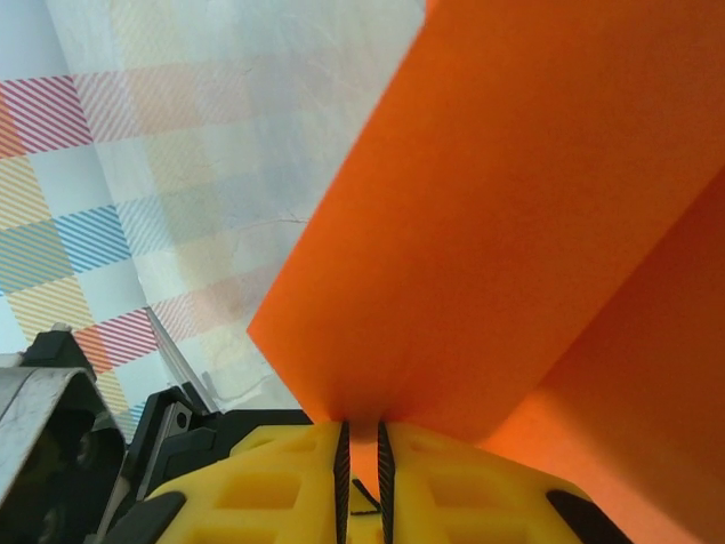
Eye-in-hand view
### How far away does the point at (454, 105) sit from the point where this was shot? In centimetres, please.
Around 7.0 centimetres.

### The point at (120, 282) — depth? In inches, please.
Around 26.8 inches.

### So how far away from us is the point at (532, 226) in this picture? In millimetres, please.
Around 72 millimetres.

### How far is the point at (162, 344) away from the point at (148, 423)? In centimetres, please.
Around 56.3 centimetres.

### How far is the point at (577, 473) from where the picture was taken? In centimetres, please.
Around 8.5 centimetres.

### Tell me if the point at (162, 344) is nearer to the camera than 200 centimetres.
Yes.

